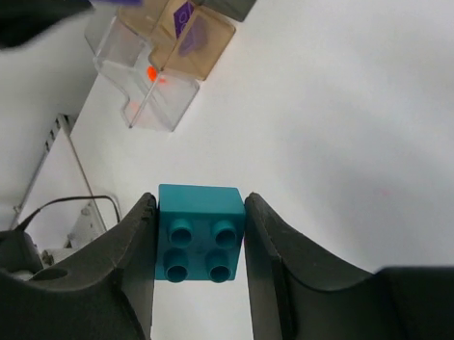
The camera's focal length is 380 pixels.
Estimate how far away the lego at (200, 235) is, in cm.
14.0
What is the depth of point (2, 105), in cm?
71.5
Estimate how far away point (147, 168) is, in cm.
51.9
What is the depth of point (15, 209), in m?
0.899
